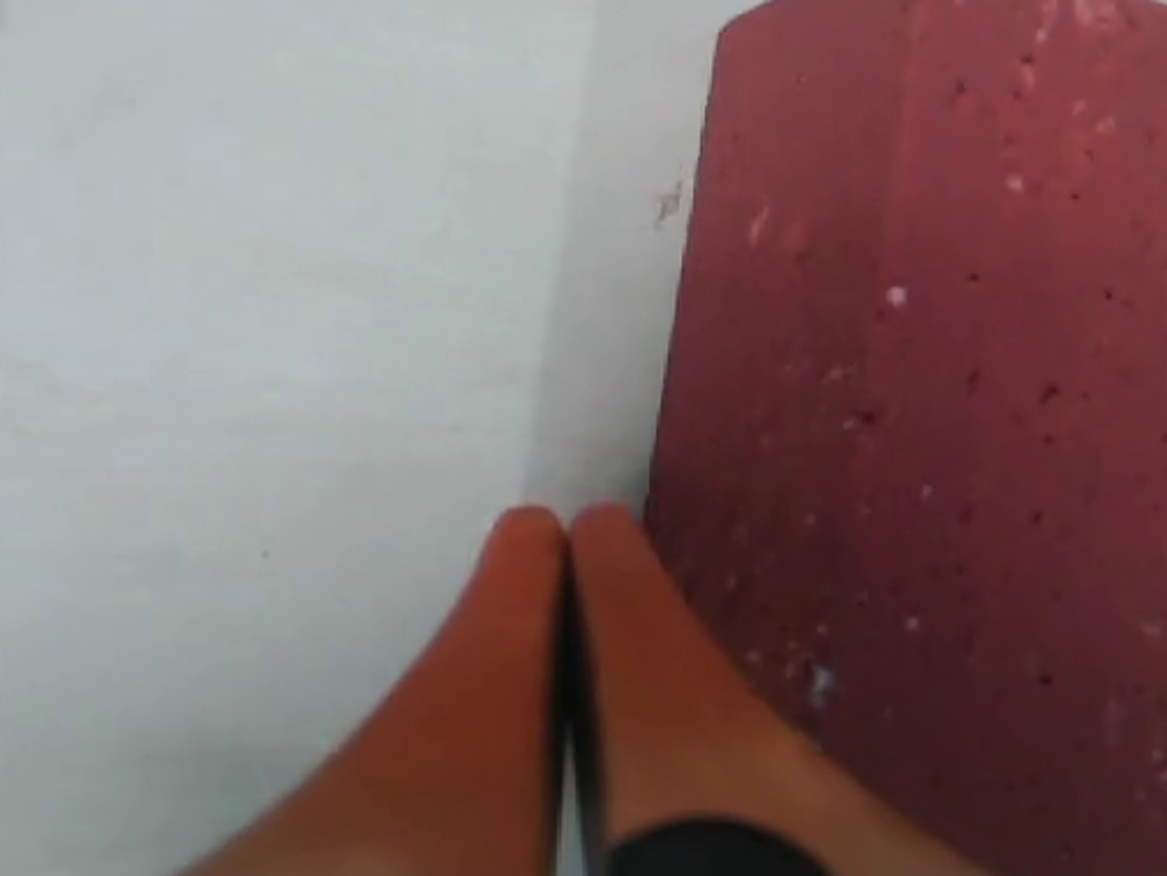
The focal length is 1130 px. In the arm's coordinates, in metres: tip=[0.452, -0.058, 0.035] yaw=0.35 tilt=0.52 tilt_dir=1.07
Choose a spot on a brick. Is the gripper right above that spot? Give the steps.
Brick: pixel (976, 484)
Going straight down, the gripper lands at: (436, 510)
Gap right in the image ≈ 0.052 m
Gap up in the image ≈ 0.009 m
Image right, in the arm's axes = (cos(yaw), sin(yaw)) = (cos(0.35), sin(0.35)) = (0.939, 0.343)
Image up, in the arm's axes = (-sin(yaw), cos(yaw)) = (-0.343, 0.939)
Move = gap right × image right + gap up × image up = 0.052 × (0.939, 0.343) + 0.009 × (-0.343, 0.939) = (0.046, 0.026) m
Target = tip + move = (0.452, -0.058) + (0.046, 0.026) = (0.498, -0.032) m
Distance to move = √(0.046² + 0.026²) = 0.053 m
Lined up (within 0.02 m)? 0.053 ≥ 0.02, so no
